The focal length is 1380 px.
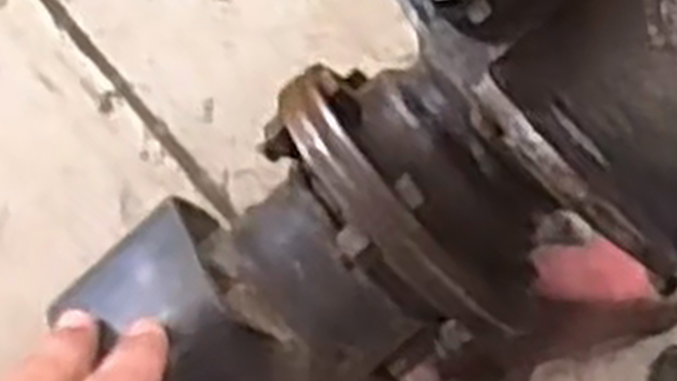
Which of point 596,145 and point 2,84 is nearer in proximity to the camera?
point 596,145

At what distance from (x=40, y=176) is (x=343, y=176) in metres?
0.457

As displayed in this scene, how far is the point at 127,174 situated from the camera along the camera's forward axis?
0.861 metres

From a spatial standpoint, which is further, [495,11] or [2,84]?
[2,84]

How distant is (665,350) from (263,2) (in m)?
0.313

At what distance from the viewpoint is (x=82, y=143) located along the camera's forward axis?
0.867 metres

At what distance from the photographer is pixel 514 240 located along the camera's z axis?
49.4 centimetres

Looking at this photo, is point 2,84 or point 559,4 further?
point 2,84

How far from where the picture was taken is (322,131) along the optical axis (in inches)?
18.41

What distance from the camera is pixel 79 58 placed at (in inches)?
34.20

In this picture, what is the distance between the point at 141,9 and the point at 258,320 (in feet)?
1.349

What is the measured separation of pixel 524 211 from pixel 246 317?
0.105 m

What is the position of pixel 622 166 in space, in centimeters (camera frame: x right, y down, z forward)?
(8.8, -0.7, 42.2)

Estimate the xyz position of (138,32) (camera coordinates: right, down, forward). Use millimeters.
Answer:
(-121, -97, 855)

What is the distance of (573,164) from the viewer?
16.43 inches

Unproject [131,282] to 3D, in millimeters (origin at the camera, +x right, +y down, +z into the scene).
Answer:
(-72, 32, 491)

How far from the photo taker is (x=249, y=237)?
0.501 meters

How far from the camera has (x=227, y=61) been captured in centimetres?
84.4

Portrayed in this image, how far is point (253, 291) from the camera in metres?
0.493

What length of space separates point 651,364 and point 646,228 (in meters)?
0.356

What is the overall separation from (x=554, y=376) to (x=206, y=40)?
289 mm
